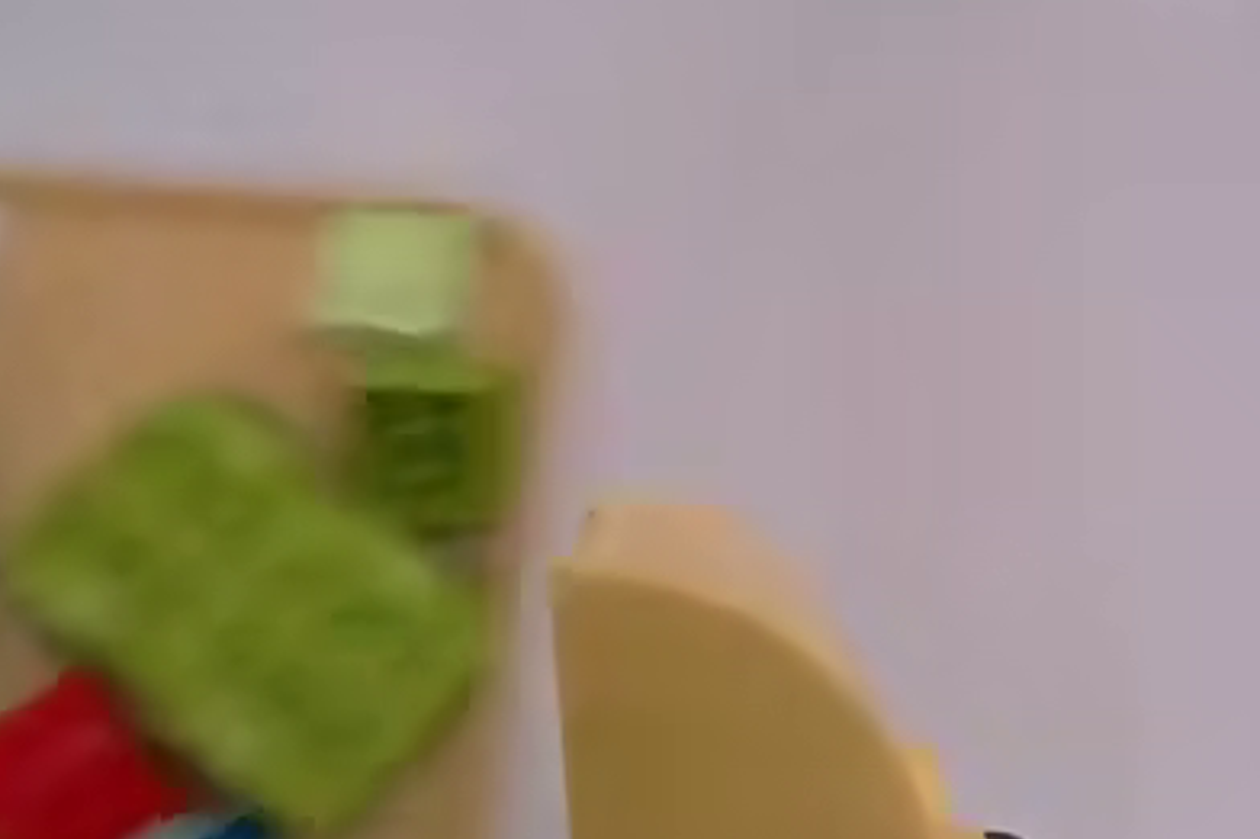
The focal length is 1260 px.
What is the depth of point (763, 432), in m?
0.300
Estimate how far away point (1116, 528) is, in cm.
29.3
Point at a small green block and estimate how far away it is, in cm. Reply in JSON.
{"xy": [393, 268], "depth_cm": 28.8}
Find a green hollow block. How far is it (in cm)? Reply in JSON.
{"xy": [287, 638], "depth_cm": 24.5}
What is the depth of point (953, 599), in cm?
28.4
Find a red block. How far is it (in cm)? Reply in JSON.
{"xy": [53, 789], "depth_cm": 23.3}
